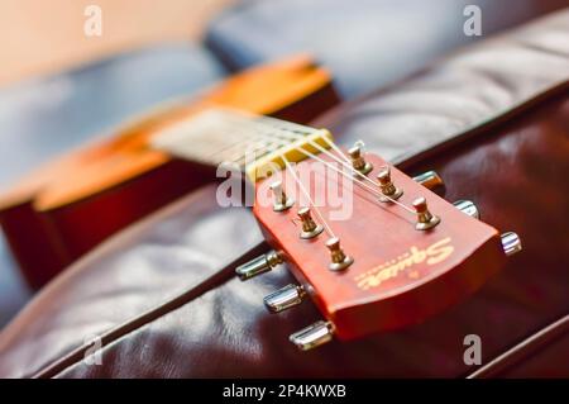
### How much distance separates the camera from the squier logo? Use a full sentence.
Seen from the camera, the squier logo lies at a depth of 43.3 cm.

### Estimate depth: the tuning peg at <258, 265>. Use a full sentence.
The distance from the camera to the tuning peg at <258, 265> comes out to 49.4 cm.

### Checking: how far is the spot at pixel <392, 340> from my camera right now? Use a full sentence.
Measured from the camera, the spot at pixel <392, 340> is 51.4 cm away.

### Checking: how far is the spot at pixel <390, 190> from my camera right now? Use a full sentence.
The camera is separated from the spot at pixel <390, 190> by 47.6 cm.

